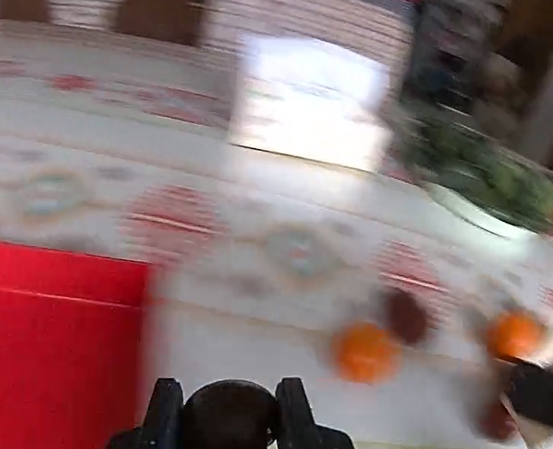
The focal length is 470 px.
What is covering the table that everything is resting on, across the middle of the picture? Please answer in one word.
Tablecloth
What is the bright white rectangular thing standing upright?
It looks like a white card or small sign, though the glare and blur make it hard to read.
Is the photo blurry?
Yes, it's quite blurry.
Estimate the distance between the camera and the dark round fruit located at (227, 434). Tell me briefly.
Depth: 10.4 cm.
